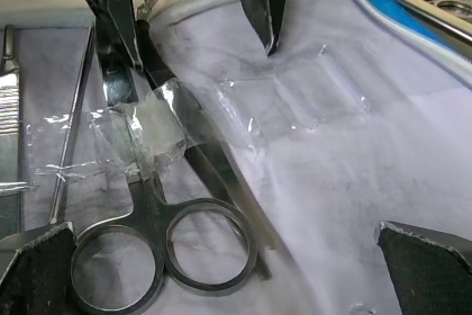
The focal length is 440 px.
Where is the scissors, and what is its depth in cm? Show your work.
Location: (152, 222)
Edges: (105, 219), (245, 280)
Size in the image = √((245 - 105)² + (280 - 219)²) = 153 px
Physical size ≈ 3.5 cm
Distance from the camera = focal length · physical size / size in the image = 440 · 3.5 / 153 = 10.1 cm
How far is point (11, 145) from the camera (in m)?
0.117
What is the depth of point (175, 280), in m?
0.092
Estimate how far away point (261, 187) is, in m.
0.108
